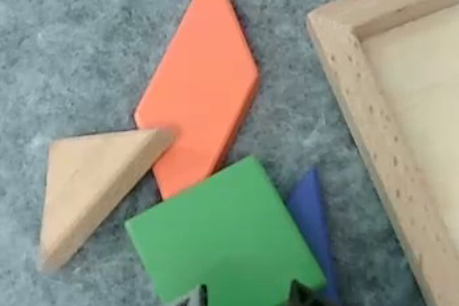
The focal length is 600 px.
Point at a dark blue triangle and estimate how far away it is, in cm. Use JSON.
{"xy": [311, 215], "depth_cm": 14.7}
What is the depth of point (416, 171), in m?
0.148
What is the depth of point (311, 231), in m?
0.146
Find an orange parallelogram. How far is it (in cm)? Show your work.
Location: (200, 86)
Endpoints: (158, 66), (248, 112)
Size in pixels = √((248 − 158)² + (112 − 66)²) = 101 px
Physical size ≈ 2.7 cm
Distance = focal length × physical size ÷ size in pixels = 600 × 2.7 ÷ 101 = 16.0 cm
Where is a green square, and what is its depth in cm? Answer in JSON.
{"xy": [222, 245], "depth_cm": 13.7}
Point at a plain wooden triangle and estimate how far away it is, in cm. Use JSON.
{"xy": [90, 184], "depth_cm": 15.3}
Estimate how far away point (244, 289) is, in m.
0.135
